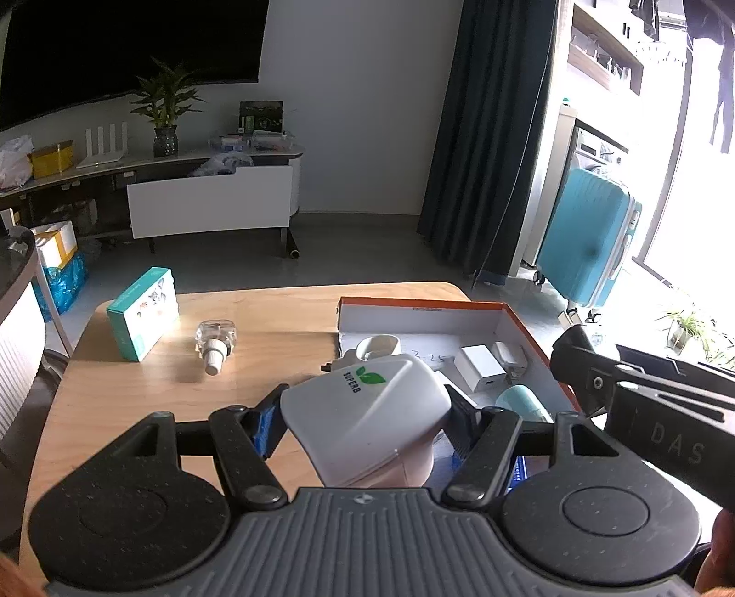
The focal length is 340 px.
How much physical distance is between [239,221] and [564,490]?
122.6 cm

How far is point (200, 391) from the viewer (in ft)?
1.027

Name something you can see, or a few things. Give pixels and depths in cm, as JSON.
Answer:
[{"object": "orange-rimmed box", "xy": [524, 329], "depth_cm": 39.6}]

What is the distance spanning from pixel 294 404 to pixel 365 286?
42.0 cm

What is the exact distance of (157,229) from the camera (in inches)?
40.09

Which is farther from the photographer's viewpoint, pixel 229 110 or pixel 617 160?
pixel 617 160

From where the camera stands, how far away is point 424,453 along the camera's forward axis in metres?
0.113

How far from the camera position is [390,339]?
1.097 ft

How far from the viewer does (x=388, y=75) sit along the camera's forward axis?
1301 mm

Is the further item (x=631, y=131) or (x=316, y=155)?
(x=631, y=131)

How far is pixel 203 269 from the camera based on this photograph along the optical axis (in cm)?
122.0

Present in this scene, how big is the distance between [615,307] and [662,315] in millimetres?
333

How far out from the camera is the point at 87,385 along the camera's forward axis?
28.0cm

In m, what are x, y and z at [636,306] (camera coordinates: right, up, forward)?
(1.610, 0.052, 1.591)

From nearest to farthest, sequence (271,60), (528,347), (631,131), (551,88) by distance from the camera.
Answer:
(528,347), (551,88), (271,60), (631,131)

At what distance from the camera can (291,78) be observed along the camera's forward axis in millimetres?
1209

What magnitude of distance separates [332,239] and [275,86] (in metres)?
0.774

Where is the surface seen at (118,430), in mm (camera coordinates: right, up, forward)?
(-237, -110, 251)
